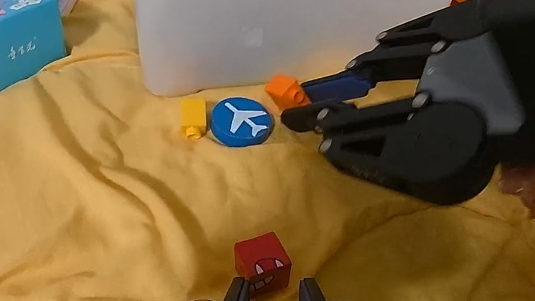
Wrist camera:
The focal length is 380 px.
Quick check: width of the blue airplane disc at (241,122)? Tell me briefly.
Roughly 4.0 cm.

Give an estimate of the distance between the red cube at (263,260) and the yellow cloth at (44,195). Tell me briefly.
Just about 12.6 cm.

